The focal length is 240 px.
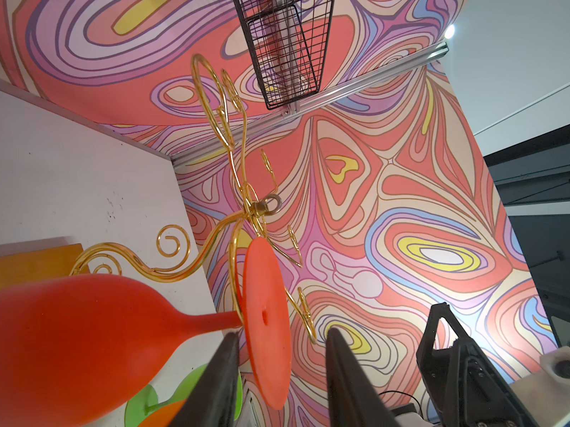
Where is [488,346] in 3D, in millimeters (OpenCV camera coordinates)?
(607, 372, 740)

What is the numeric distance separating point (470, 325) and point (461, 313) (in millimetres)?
41

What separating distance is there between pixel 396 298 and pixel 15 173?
0.904 m

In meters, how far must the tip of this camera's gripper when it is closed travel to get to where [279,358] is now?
0.029

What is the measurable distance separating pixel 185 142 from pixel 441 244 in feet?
2.863

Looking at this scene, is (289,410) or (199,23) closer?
(199,23)

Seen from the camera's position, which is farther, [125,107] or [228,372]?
[125,107]

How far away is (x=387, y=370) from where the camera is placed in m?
0.761

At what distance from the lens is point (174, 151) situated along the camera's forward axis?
814mm

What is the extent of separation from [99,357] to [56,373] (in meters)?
0.018

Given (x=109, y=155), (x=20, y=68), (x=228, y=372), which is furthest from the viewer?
(x=109, y=155)

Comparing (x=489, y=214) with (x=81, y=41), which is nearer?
(x=81, y=41)

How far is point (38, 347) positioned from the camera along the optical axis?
4.15 inches

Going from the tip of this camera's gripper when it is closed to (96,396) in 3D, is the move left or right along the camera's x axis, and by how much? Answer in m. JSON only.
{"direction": "left", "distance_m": 0.088}

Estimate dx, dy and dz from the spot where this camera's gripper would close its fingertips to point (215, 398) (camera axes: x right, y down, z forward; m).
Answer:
(-0.016, -0.002, -0.031)

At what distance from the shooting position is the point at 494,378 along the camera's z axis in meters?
0.218

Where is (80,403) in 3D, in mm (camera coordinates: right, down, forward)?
(-98, 85, 111)

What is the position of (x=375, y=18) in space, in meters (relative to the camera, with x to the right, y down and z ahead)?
(0.218, -0.442, 0.579)

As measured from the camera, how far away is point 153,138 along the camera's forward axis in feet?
2.261

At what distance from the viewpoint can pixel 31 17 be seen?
0.307m

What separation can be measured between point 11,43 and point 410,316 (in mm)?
1036

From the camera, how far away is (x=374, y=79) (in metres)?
0.791

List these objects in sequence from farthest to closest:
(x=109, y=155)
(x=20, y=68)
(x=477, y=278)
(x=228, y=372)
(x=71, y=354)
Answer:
(x=477, y=278), (x=109, y=155), (x=20, y=68), (x=71, y=354), (x=228, y=372)

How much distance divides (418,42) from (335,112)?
0.297 m

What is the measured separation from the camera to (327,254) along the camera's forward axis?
789 mm

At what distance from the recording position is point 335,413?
0.061 metres

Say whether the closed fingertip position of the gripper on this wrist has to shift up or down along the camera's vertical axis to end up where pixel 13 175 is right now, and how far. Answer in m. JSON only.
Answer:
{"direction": "up", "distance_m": 0.099}
